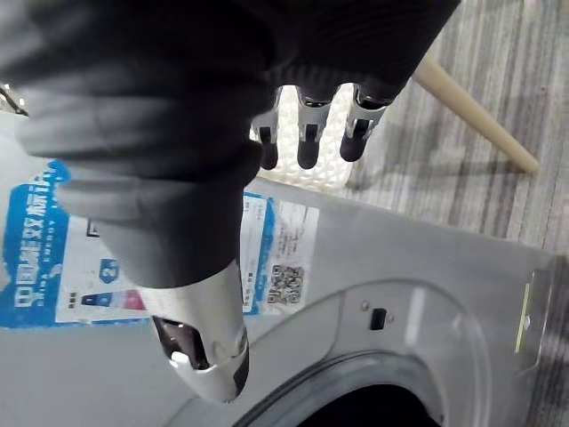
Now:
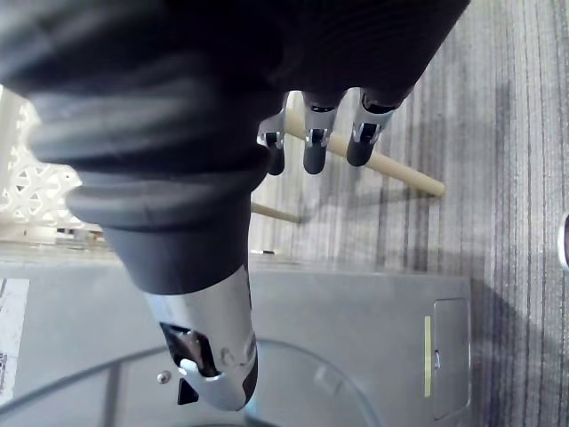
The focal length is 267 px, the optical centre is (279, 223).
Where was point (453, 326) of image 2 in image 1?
[539, 294]
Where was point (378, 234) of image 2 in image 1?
[452, 206]
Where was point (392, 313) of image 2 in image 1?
[505, 277]
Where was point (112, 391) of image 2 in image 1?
[342, 314]
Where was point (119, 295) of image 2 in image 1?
[350, 232]
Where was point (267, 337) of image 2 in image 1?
[429, 285]
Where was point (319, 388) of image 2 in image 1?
[453, 334]
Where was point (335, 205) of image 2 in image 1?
[403, 173]
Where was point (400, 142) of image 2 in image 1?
[492, 114]
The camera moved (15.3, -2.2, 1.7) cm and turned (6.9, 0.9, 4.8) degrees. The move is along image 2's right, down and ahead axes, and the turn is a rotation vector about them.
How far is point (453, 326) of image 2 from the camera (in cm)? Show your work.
Same point in image 1: (539, 294)
Lens distortion: small
Without the rotation = (539, 294) rotated by (-6.9, -0.9, -4.8) degrees = (546, 306)
Disparity in x = 546 - 453 = 93 px
Pixels from centre = 546 - 279 = 267 px
Depth = (focal length × move right - pixels from centre × move ahead) / disparity = (267 × 15.3 - 267 × 1.7) / 93 = (4085.1 - 453.9) / 93 = 3631.2 / 93 = 39.0 cm
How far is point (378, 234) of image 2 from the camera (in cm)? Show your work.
Same point in image 1: (452, 206)
Lens distortion: small
Without the rotation = (452, 206) rotated by (-6.9, -0.9, -4.8) degrees = (445, 224)
Disparity in x = 445 - 378 = 67 px
Pixels from centre = 445 - 279 = 166 px
Depth = (focal length × move right - pixels from centre × move ahead) / disparity = (267 × 15.3 - 166 × 1.7) / 67 = (4085.1 - 282.2) / 67 = 3802.9 / 67 = 56.8 cm
